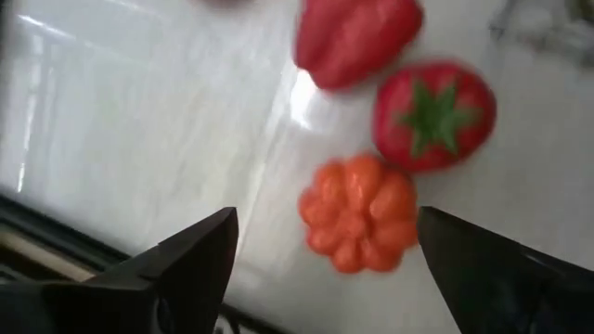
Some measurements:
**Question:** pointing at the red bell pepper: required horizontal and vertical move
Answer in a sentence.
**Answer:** Move 0.019 metres to the right and 0.068 metres up to align with the red bell pepper.

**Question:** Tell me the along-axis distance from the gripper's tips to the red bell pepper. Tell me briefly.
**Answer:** Approximately 0.080 metres.

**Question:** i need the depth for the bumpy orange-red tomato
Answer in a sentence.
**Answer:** Its depth is about 0.181 metres.

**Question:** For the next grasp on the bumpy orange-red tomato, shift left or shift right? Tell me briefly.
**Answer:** From what I can see, right.

